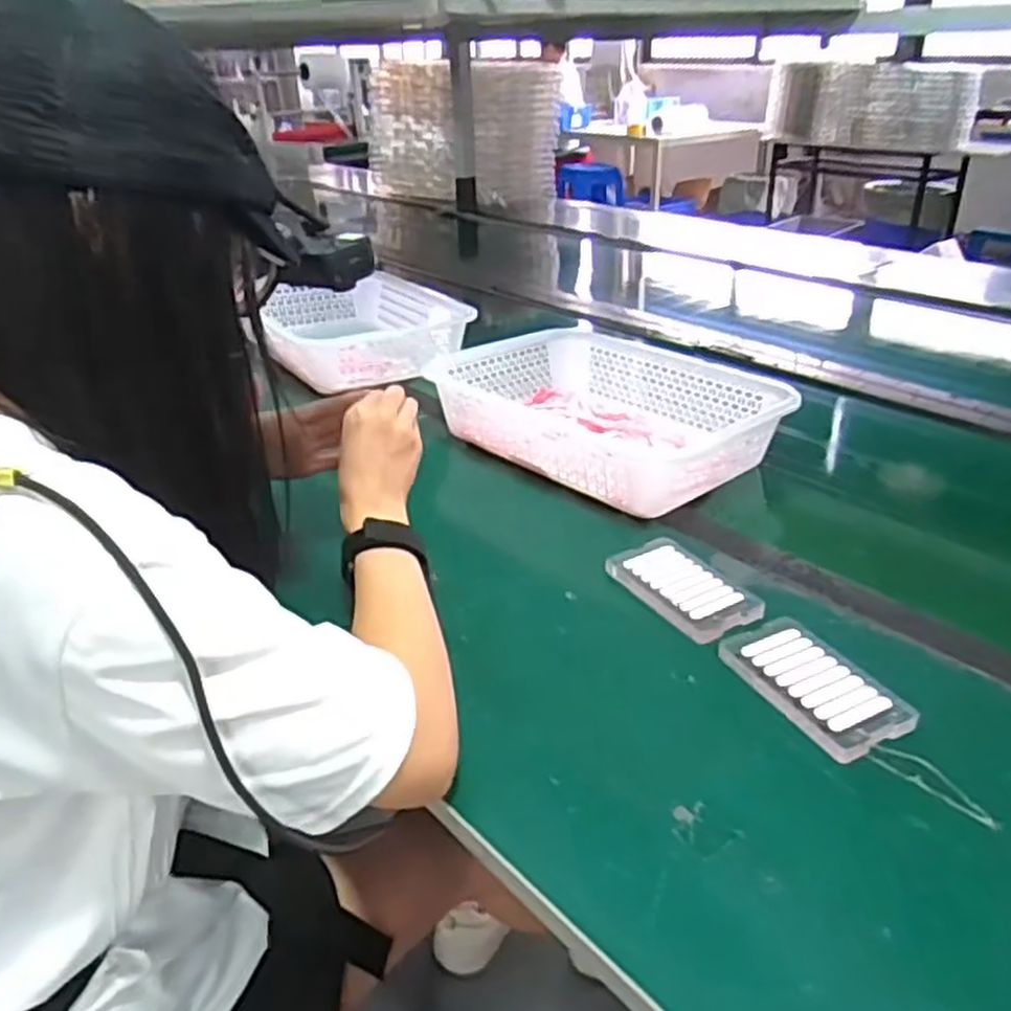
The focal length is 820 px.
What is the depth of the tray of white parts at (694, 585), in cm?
67.8
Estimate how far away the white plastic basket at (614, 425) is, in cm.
93.9
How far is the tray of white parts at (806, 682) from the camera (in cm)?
57.2
